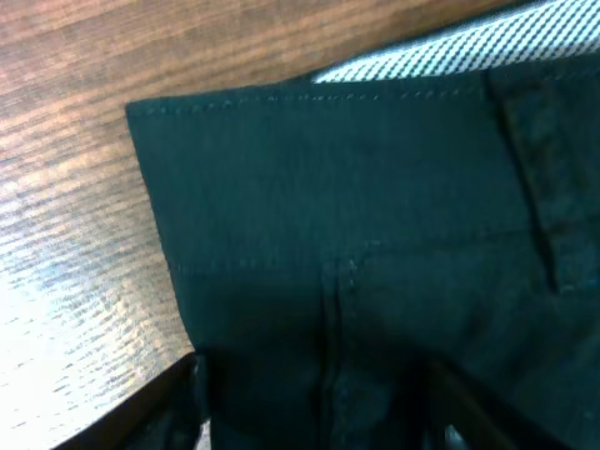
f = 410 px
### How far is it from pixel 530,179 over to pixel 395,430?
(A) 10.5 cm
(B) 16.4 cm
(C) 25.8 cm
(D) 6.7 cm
D

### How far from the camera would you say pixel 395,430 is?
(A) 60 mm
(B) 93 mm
B

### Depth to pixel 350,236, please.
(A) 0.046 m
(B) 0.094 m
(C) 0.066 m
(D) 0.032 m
B

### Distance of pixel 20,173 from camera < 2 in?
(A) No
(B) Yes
A

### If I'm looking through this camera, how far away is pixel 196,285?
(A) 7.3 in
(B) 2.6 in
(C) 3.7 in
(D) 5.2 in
C

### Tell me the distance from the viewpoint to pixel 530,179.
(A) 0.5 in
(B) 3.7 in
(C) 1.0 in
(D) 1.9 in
B

